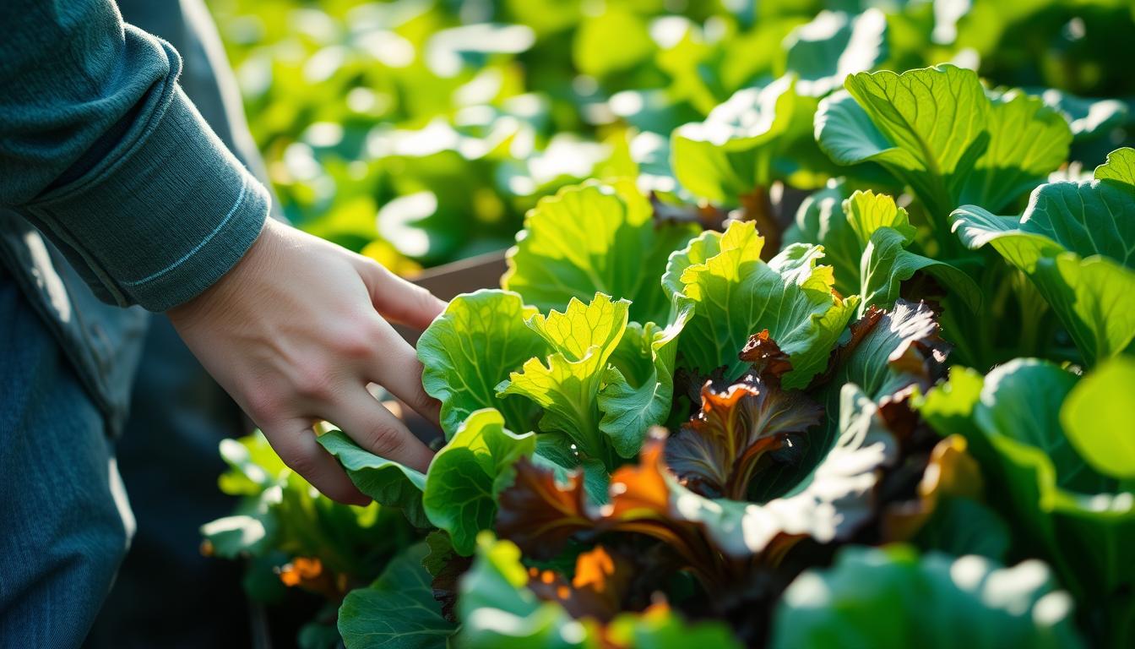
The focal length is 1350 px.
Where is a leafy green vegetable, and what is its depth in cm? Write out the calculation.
Pixel: (698, 515)
Edges: (497, 529), (893, 460)
Size in the image = √((893 − 497)² + (529 − 460)²) = 402 px
Actual size ≈ 22.0 cm
Distance from the camera = focal length × actual size / size in the image = 1350 × 22.0 / 402 = 73.9 cm
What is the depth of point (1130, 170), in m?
0.864
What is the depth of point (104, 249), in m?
0.866
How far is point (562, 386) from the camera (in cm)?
85.2
